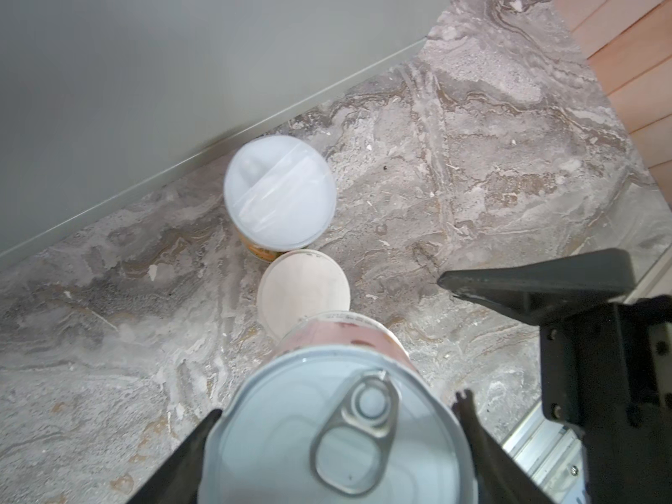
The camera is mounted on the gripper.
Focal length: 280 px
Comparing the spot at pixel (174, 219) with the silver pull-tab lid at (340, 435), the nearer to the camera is the silver pull-tab lid at (340, 435).
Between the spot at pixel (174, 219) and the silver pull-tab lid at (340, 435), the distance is 0.241 m.
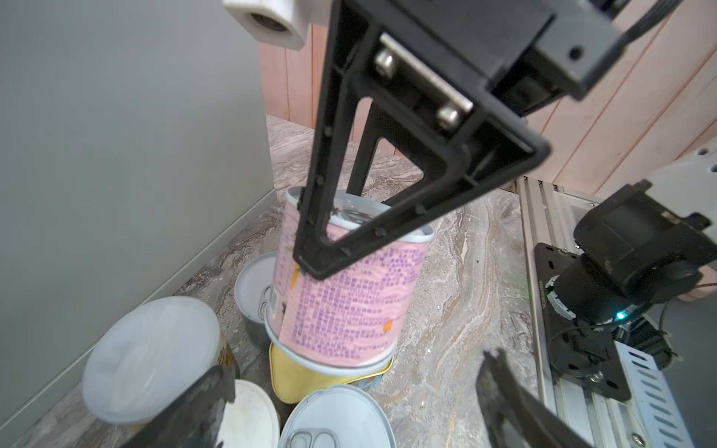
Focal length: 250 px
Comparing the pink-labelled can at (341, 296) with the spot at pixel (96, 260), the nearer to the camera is the pink-labelled can at (341, 296).
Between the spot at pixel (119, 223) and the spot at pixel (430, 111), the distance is 0.257 m.
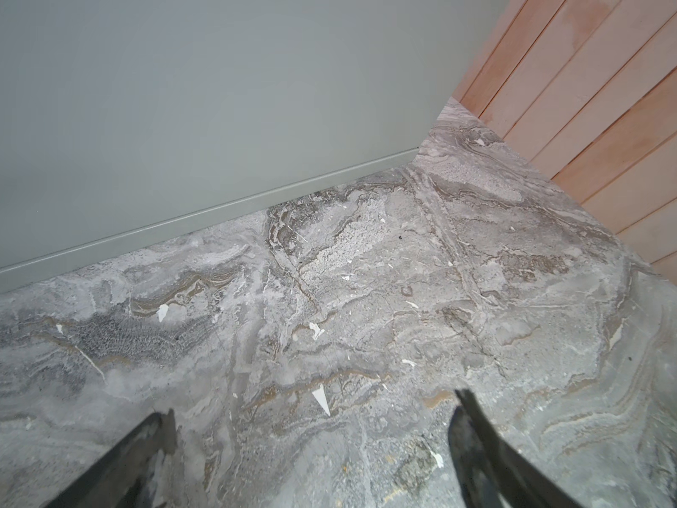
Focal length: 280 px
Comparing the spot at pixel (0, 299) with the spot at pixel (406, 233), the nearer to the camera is the spot at pixel (0, 299).
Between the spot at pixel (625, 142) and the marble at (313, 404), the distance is 0.643 m.
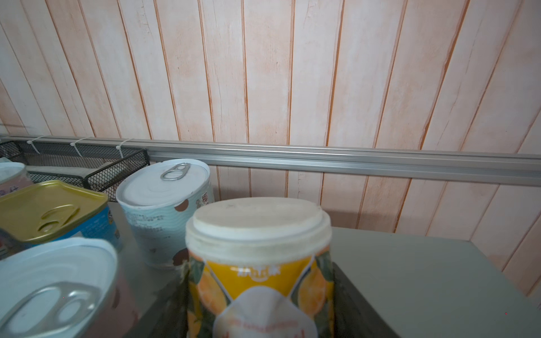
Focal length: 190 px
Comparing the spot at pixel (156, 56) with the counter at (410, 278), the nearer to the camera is the counter at (410, 278).
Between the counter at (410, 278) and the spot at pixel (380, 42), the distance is 0.267 m.
